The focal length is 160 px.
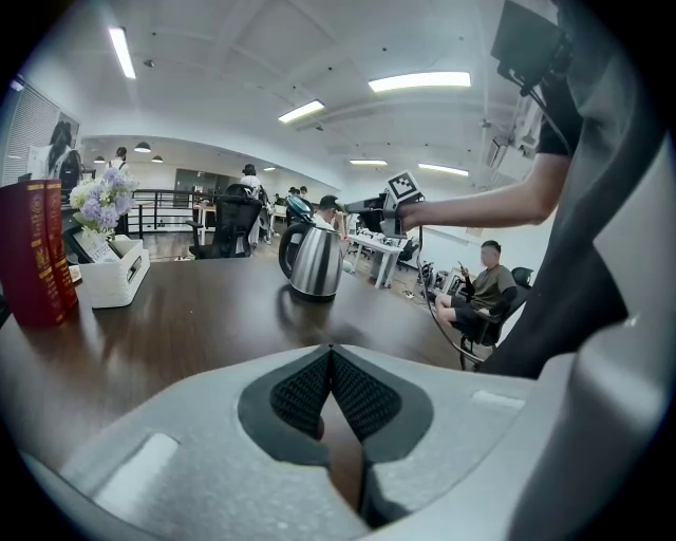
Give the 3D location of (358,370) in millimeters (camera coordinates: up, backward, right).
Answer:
(-56, -78, 13)

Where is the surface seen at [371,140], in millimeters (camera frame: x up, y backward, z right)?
(3505, -3629, 995)

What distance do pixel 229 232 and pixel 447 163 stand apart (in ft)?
16.882

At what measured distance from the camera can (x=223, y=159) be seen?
10.690 ft

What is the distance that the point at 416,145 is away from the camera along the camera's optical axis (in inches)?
126.06

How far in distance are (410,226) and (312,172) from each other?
210.78 inches

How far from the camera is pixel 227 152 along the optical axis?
9.807 feet

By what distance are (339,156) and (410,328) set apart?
20.169 feet

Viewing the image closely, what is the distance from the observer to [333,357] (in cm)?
9.8

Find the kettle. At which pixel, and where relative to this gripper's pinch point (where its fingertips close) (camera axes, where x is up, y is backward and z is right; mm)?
[314,260], offset (74, -329, -65)

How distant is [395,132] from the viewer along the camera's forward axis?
302.3 centimetres

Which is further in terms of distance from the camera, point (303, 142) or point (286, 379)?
point (303, 142)

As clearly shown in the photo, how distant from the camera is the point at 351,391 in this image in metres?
0.081

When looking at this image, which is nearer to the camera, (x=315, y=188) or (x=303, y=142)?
(x=303, y=142)

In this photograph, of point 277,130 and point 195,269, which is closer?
point 195,269

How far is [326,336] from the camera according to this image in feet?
1.082

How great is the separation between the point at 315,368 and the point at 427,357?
0.364m

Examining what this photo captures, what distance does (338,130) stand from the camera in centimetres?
352.9
